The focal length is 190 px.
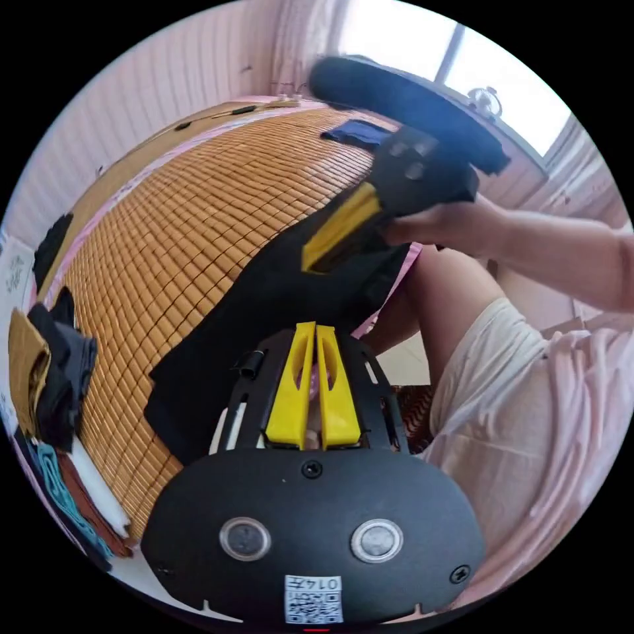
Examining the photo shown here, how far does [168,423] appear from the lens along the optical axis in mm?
210

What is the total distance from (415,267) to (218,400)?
1.577 feet

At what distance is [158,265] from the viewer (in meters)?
0.303

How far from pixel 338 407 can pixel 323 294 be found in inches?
9.42

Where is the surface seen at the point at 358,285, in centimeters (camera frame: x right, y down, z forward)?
(6.5, -6.4, 30.9)

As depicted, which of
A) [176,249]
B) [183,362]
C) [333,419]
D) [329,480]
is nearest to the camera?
[329,480]

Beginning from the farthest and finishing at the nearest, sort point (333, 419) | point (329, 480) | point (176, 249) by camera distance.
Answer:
point (176, 249) → point (333, 419) → point (329, 480)

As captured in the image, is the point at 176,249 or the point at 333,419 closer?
the point at 333,419

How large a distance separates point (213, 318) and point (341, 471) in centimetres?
28.4

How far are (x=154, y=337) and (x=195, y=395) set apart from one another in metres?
0.148

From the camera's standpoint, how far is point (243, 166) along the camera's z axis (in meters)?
0.421

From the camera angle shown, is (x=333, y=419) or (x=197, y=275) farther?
(x=197, y=275)

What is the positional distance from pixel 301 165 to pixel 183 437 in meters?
0.699

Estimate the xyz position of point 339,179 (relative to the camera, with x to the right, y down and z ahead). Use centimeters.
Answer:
(5.2, -39.3, 41.6)

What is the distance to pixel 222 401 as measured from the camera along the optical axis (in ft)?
0.757

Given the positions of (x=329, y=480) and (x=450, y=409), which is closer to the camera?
(x=329, y=480)

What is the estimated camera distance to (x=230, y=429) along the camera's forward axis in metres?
0.060

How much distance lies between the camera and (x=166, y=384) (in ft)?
0.738

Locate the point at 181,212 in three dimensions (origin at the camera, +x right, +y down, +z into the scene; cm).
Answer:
(-36.3, -28.8, 35.1)

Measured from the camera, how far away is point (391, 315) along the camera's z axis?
20.77 inches

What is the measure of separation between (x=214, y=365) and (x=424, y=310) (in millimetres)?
413

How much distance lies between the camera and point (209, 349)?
0.817 ft

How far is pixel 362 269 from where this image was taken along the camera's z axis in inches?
12.51
